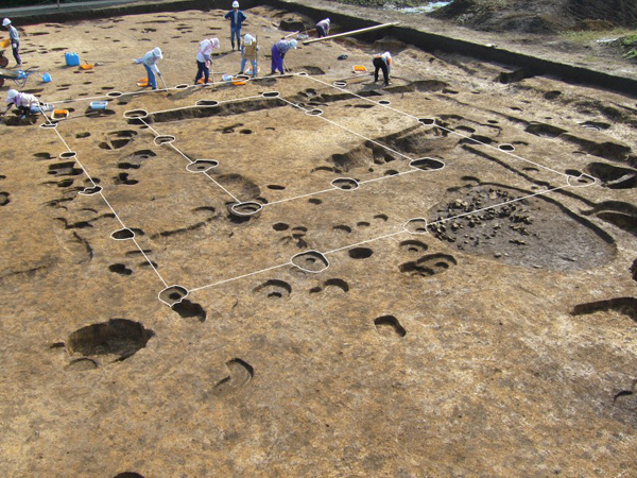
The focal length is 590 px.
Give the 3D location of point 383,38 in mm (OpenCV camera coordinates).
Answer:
(1913, -5864, 17359)

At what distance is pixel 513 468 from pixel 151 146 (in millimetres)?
7195

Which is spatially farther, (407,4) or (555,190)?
(407,4)

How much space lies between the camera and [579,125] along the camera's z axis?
1026 centimetres

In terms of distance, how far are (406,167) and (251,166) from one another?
7.30 ft

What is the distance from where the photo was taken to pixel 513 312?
212 inches

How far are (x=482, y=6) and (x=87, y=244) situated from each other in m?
15.9

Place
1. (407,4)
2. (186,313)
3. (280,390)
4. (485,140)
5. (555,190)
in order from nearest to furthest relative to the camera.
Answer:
1. (280,390)
2. (186,313)
3. (555,190)
4. (485,140)
5. (407,4)

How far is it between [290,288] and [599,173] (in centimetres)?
536

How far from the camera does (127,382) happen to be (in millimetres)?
4543

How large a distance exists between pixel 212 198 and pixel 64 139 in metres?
3.39

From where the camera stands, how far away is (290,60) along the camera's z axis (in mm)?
14469

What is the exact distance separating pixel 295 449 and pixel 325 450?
0.20 m

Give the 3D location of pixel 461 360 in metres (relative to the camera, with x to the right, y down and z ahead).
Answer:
(1.16, 0.98, 4.80)

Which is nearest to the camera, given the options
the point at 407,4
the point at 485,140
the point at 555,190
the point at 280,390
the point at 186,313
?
the point at 280,390

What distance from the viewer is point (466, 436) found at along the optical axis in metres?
4.10

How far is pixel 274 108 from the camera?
36.1 feet

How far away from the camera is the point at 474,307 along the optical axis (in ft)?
17.9

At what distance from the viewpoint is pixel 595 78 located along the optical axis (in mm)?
12234

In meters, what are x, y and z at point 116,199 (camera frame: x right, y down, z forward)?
(-2.54, -0.50, 7.43)

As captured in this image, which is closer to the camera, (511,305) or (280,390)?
(280,390)

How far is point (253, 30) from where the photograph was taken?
717 inches

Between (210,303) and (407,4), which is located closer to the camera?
(210,303)
